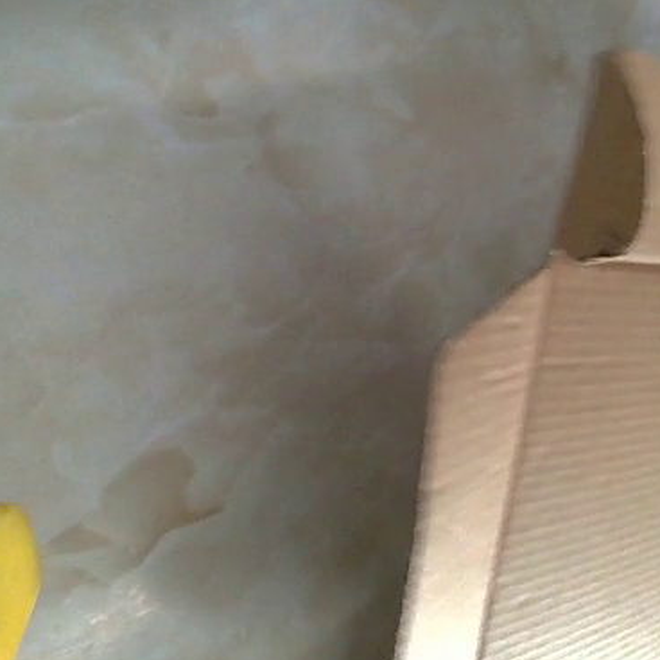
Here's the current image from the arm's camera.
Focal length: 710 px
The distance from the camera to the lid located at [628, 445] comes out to 20 centimeters.
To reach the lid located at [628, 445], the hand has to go right.
